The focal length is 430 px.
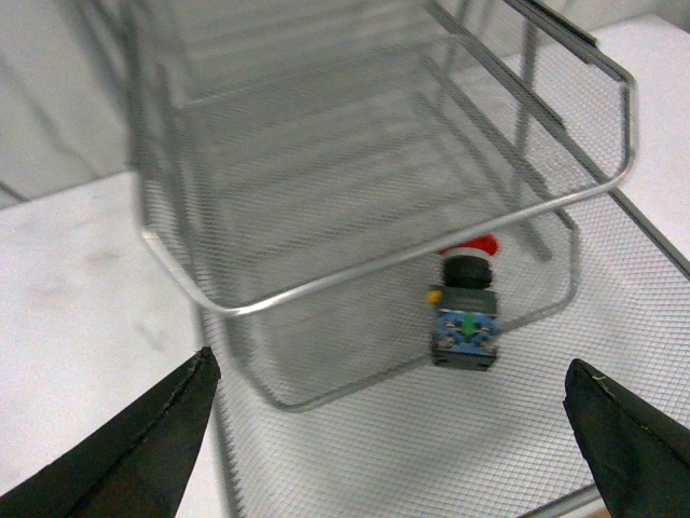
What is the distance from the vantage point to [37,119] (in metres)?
0.402

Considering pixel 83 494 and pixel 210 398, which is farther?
pixel 210 398

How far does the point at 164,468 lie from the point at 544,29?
1.028 ft

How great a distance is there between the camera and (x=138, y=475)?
0.233ft

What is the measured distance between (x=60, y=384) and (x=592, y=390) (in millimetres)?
411

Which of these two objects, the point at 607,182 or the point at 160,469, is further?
the point at 607,182

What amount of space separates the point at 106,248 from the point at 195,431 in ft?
1.397

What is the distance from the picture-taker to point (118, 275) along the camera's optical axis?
1.403 ft

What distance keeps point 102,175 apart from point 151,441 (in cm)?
47.4

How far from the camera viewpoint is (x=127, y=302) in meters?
0.407

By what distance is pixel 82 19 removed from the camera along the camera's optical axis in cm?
34.3

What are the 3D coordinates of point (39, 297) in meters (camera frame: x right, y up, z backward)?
(-0.302, -0.032, -0.422)

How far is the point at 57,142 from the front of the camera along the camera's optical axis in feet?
1.398

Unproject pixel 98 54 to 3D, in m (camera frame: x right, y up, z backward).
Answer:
(-0.212, 0.181, -0.366)

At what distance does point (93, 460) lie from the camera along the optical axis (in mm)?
66

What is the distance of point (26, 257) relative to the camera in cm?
45.5

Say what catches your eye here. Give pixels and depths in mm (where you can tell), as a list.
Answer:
- rack (378,270)
- button (467,313): 272 mm

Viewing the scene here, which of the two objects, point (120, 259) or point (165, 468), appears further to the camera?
point (120, 259)
